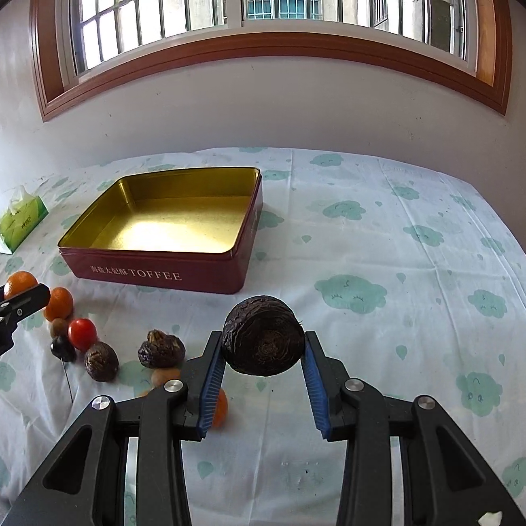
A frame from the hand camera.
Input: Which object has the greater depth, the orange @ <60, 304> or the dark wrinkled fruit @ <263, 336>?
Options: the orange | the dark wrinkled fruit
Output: the orange
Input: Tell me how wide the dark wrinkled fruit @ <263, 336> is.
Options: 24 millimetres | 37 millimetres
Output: 37 millimetres
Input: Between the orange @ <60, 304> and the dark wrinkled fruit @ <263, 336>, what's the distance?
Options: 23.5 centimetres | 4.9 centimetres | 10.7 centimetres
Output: 23.5 centimetres
